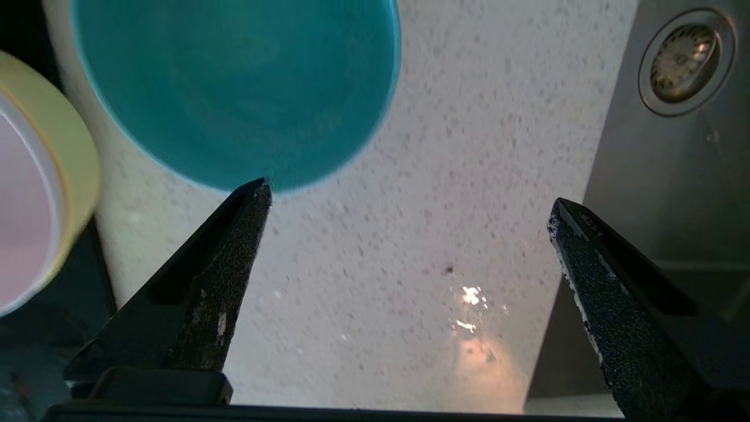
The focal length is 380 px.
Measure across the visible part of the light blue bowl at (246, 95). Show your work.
Real size ≈ 10.6 cm
Edge pixels: (97, 95), (392, 95)
Size in the image = 392 - 97 = 295 px
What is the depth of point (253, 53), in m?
0.182
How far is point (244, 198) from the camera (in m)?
0.111
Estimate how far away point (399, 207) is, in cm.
22.3
